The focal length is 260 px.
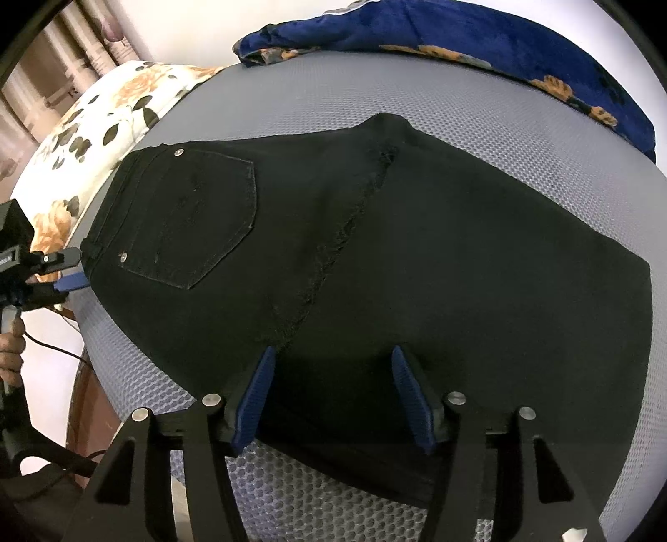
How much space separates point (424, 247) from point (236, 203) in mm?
136

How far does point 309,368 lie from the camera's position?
12.3 cm

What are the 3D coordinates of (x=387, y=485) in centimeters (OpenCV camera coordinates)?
(2.6, 9.7, 9.2)

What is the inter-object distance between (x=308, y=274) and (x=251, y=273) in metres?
0.04

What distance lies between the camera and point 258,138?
20.5 centimetres

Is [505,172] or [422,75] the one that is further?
[422,75]

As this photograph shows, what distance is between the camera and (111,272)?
0.17 m

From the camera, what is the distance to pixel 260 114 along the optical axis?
251mm

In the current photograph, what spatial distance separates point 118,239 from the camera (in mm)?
183

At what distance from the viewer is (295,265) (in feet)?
0.49

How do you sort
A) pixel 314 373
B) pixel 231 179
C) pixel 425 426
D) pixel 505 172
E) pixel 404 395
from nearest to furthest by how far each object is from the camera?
pixel 425 426
pixel 404 395
pixel 314 373
pixel 505 172
pixel 231 179

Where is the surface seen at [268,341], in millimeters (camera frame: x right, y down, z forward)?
(-34, 32, 134)

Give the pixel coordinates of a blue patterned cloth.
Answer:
(458,45)

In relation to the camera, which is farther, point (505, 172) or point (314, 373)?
point (505, 172)

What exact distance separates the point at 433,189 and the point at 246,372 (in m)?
0.15

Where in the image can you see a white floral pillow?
(96,121)

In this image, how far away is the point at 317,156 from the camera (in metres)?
0.18

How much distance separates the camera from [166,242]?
6.90 inches

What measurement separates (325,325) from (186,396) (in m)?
0.10
